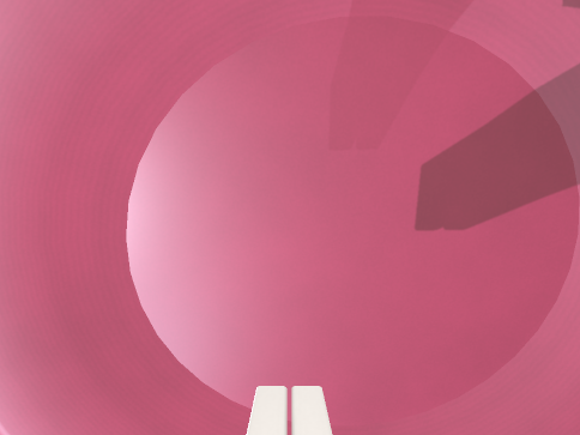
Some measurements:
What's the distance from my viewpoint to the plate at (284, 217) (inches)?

About 6.5 in.

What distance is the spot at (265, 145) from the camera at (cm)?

It's 15.6 cm away.

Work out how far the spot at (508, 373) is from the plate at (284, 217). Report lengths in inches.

About 3.6 in, straight-line.

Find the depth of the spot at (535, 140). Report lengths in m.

0.157 m from the camera.

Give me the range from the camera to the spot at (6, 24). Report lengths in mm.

The spot at (6, 24) sits about 126 mm away.

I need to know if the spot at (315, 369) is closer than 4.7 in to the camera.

No

